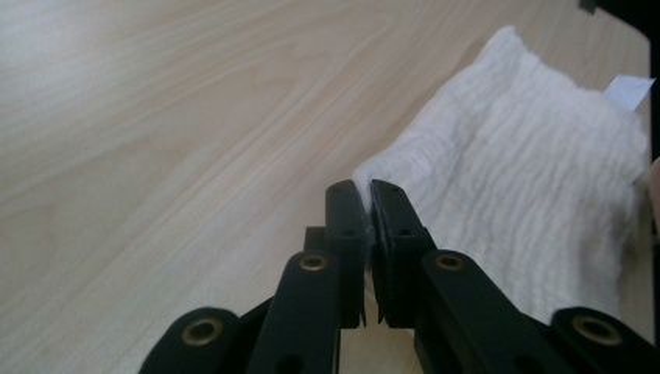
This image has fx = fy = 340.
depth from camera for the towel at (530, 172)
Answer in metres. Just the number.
0.203
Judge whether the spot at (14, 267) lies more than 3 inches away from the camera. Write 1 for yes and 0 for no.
1
